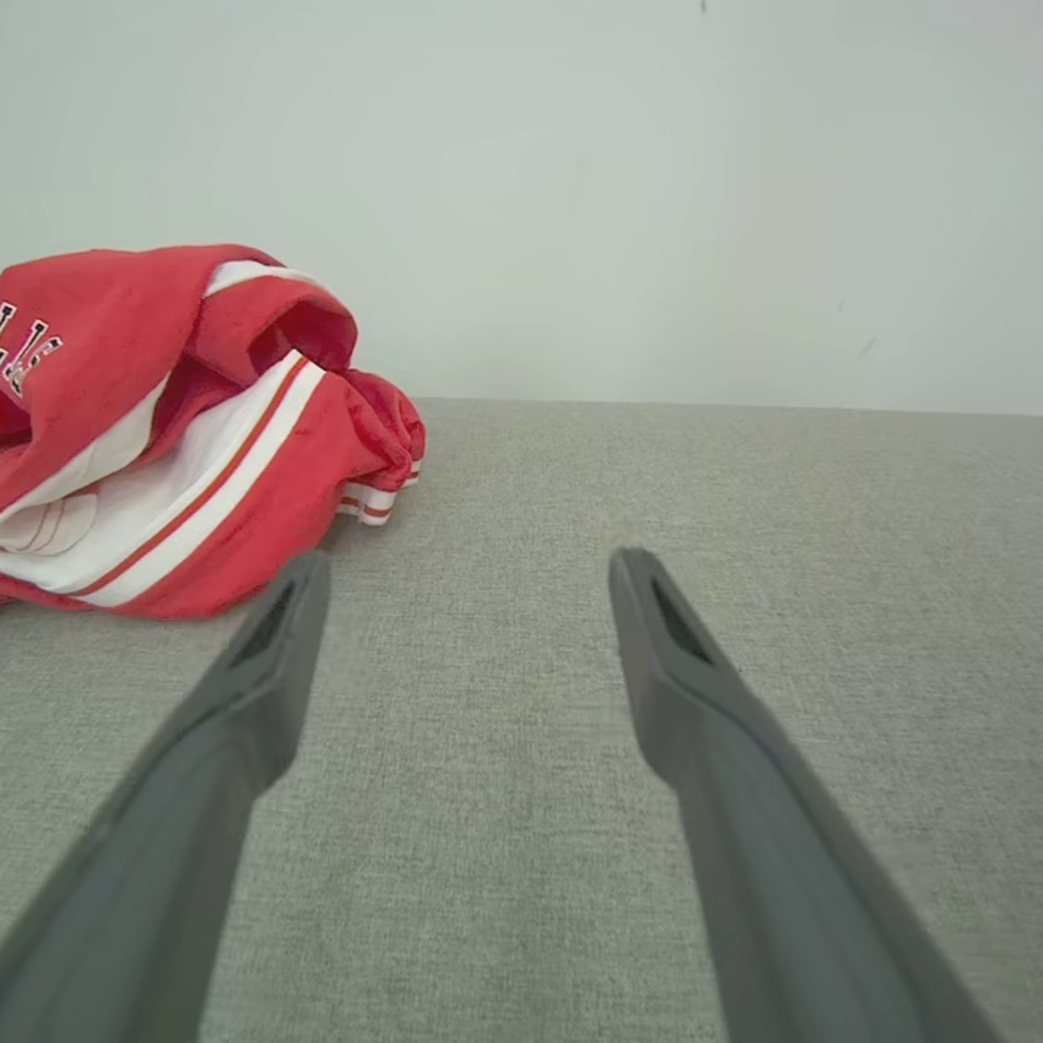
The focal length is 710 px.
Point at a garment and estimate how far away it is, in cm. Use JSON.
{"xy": [154, 443], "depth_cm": 27.9}
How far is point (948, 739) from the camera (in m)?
0.21
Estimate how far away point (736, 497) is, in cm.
32.7
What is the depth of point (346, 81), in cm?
52.4
